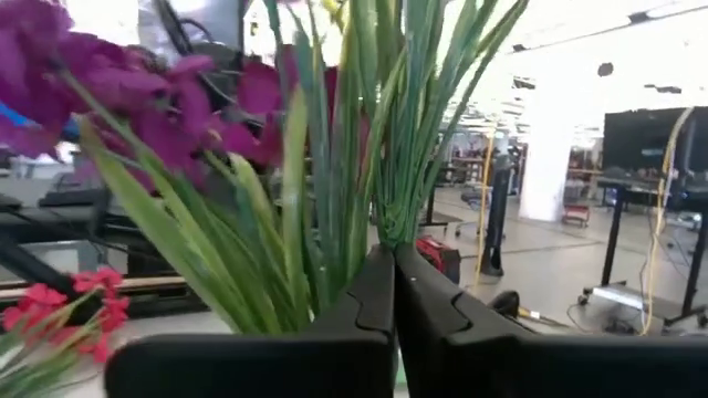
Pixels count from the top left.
1. If I'm looking through this camera, how far away is the surface at (488,273)?
I'd estimate 3.26 metres.
2. If I'm looking through this camera, how far away is the surface at (503,264)?
I'd estimate 3.52 metres.
3. If I'm looking through this camera, how far away is the surface at (561,279)?
I'd estimate 3.20 metres.
